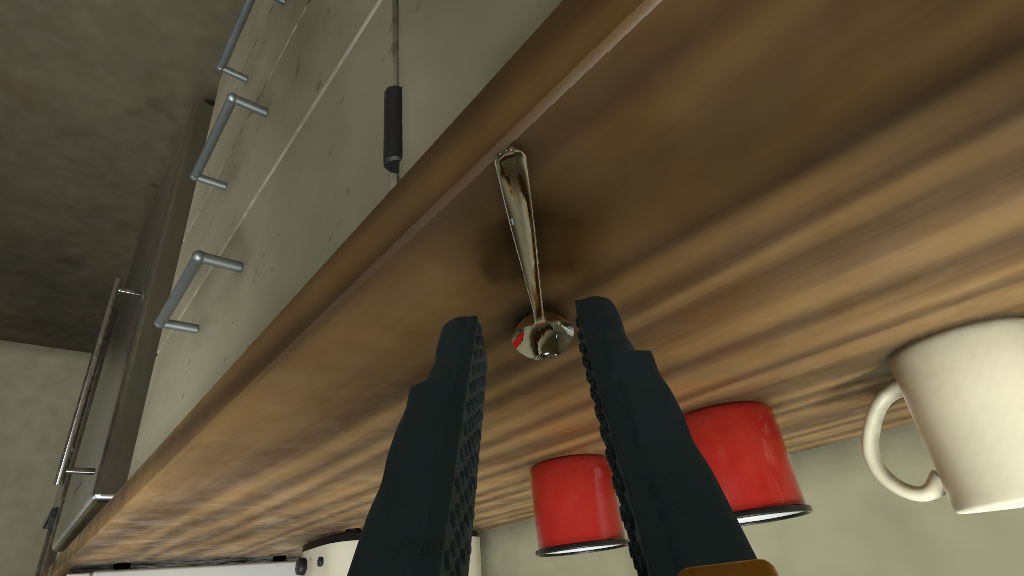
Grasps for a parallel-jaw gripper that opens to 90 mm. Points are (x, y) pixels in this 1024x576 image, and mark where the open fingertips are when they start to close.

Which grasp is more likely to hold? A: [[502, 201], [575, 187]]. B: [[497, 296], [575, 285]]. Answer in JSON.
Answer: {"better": "B", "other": "slips"}

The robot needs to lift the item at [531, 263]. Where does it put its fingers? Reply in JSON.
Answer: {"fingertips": [[491, 271], [565, 261]]}

